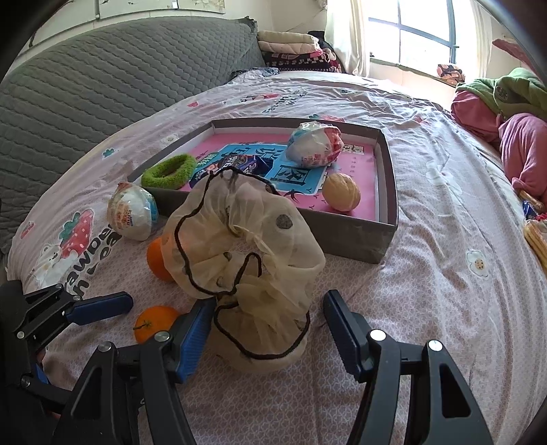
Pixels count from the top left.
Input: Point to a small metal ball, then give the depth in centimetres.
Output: I'd need a view that shows the small metal ball, and this one doesn't.
Input: At which pixel can you see a wrapped toy egg, and how far away, in centimetres?
Output: [132, 214], 15.0 cm
Input: whats closer to the camera pixel [192, 254] or the wrapped ball seen at [315, 144]
Output: Pixel [192, 254].
Input: Give a pixel on the bed sheet, and its distance along the optical axis in centimetres.
Output: [444, 274], 12.7 cm
Input: Give the pixel coordinates of a beige ball.
Output: [341, 192]
